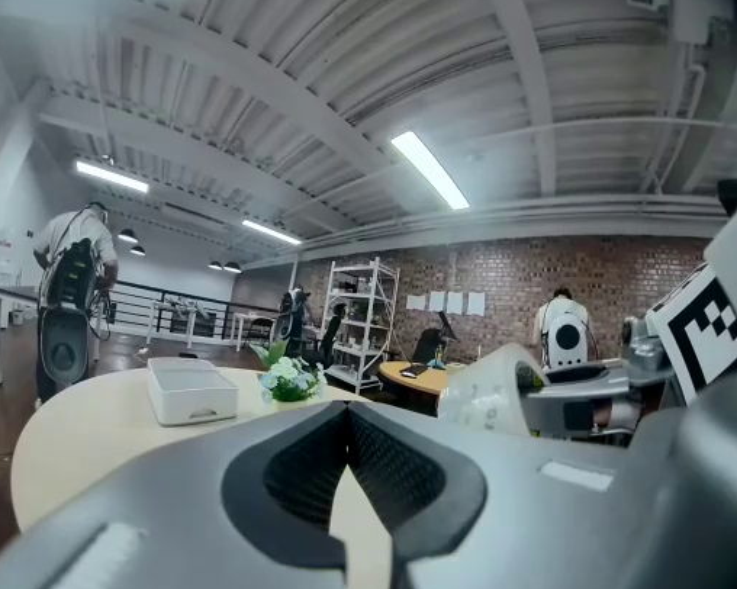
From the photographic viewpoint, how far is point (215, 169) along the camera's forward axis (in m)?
2.219

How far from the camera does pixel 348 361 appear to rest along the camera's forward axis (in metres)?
3.777

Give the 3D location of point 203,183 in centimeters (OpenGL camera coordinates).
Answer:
(-286.1, 199.7, -298.4)

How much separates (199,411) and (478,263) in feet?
10.203

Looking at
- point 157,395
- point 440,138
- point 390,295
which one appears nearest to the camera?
point 157,395

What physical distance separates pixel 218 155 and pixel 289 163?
0.979m

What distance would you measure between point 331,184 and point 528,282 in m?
2.957

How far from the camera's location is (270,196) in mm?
2875

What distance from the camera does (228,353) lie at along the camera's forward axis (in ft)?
11.164

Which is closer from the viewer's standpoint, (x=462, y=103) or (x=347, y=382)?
(x=462, y=103)

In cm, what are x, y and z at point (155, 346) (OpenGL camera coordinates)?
(-337.6, -84.6, -252.1)

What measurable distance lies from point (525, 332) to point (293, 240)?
13.019 feet

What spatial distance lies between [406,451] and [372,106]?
2.375 metres

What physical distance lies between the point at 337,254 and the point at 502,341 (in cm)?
331.5

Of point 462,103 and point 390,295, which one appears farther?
point 390,295

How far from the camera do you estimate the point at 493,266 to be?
2.656 meters

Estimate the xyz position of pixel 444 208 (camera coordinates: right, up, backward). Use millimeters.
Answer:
(1158, 1288, -3120)

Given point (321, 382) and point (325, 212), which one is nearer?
point (321, 382)

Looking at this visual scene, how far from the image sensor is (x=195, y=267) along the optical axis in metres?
4.461

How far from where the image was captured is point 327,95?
1.529 m

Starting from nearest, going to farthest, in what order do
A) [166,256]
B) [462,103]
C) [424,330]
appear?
[462,103] → [424,330] → [166,256]

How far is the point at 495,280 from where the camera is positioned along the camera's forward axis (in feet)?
8.604

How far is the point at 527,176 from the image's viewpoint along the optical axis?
2.068m
